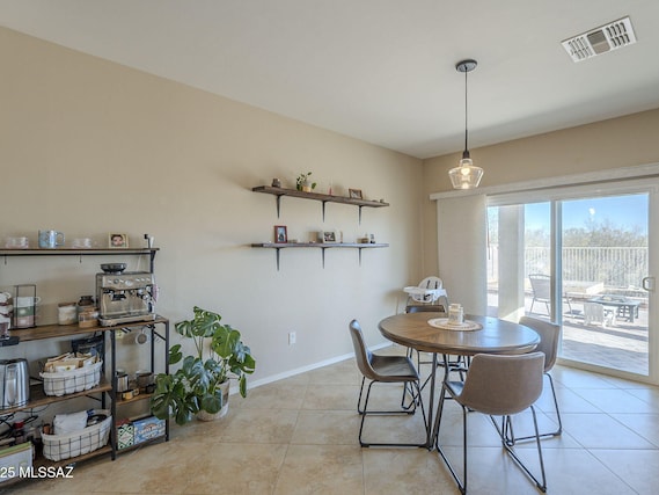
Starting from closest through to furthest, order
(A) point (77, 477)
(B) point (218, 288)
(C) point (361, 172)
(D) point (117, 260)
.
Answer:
(A) point (77, 477)
(D) point (117, 260)
(B) point (218, 288)
(C) point (361, 172)

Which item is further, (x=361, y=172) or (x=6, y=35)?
(x=361, y=172)

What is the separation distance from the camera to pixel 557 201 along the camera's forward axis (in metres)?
3.74

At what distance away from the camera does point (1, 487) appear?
6.18 feet

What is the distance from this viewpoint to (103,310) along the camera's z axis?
2237 millimetres

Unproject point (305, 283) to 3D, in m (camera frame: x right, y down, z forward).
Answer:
(-0.26, 0.39, 3.65)

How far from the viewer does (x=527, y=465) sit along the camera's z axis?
2.03 m

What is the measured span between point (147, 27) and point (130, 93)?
2.03ft

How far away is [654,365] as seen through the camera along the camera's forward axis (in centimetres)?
315

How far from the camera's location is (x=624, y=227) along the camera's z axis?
11.0ft

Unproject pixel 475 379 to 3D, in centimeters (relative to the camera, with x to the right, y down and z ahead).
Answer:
(80, 72, 182)

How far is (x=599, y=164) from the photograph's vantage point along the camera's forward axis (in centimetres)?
343

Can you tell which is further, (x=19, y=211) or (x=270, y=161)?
(x=270, y=161)

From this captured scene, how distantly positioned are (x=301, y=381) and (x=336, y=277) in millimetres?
1197

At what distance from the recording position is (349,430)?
2461mm

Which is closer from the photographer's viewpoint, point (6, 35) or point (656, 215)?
point (6, 35)

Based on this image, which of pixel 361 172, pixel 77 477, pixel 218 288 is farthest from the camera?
pixel 361 172

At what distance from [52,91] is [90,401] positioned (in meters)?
2.12

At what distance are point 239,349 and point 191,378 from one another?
0.38m

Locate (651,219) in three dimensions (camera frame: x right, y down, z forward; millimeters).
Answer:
(3148, -272, 3174)

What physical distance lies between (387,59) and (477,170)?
105 centimetres

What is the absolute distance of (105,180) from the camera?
2.50 metres

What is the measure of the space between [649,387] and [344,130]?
400cm
